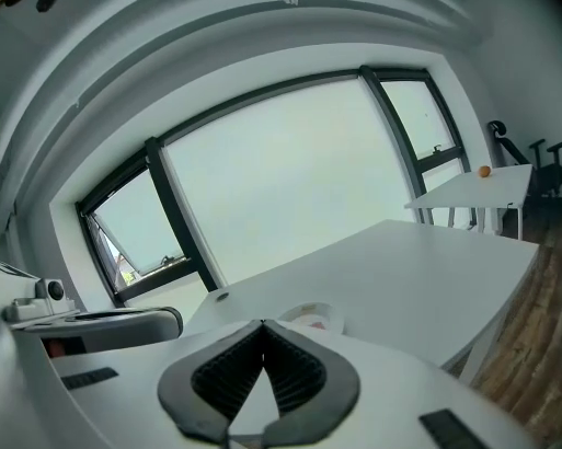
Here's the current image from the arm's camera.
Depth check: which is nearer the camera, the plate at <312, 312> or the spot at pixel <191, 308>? plate at <312, 312>
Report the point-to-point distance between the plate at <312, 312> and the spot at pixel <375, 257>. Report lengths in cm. 26.5
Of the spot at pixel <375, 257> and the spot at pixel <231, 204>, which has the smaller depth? spot at pixel <375, 257>
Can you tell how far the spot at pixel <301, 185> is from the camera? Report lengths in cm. 103.6
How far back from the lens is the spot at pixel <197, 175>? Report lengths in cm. 95.4
